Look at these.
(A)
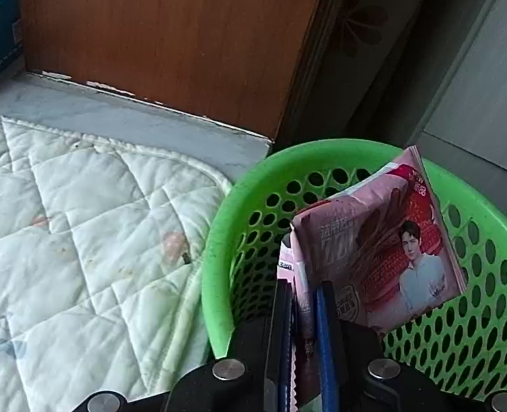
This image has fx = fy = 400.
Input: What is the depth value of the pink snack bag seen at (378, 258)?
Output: 14.4 cm
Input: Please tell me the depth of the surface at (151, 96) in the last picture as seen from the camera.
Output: 37.9 cm
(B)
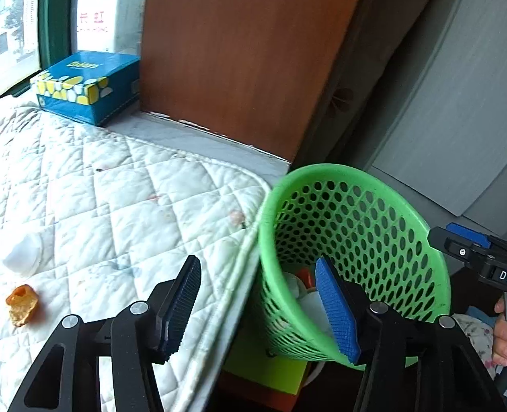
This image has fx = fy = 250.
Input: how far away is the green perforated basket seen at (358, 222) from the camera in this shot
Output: 38.0 cm
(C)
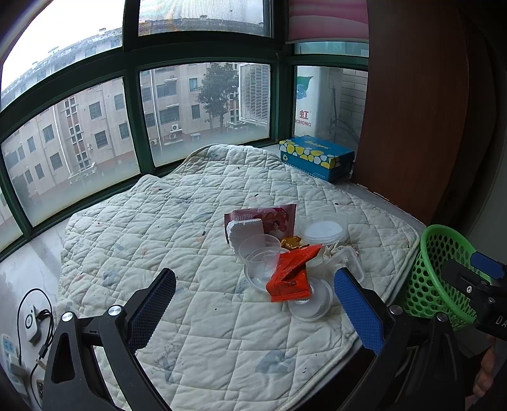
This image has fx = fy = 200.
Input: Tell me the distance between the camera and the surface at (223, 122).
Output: 74.0 cm
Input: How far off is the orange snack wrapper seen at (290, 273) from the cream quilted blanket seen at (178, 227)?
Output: 28.0 cm
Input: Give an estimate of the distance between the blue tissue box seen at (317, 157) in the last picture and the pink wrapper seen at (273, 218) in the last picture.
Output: 30.4 cm
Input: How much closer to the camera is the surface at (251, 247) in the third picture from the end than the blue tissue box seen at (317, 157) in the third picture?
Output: 24.6 cm
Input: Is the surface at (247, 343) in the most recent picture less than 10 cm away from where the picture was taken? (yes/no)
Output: no
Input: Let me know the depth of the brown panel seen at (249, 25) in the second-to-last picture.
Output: 25.8 cm
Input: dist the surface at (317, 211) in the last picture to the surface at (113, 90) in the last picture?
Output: 73.2 cm
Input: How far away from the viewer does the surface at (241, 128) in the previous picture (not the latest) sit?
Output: 38.1 cm
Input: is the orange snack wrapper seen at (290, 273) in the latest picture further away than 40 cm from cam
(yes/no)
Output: no
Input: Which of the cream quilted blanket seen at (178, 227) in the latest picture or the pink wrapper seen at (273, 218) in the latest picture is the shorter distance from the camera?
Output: the pink wrapper
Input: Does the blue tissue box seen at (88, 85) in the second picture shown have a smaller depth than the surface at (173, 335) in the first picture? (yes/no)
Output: no
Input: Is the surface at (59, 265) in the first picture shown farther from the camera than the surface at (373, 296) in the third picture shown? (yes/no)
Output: yes
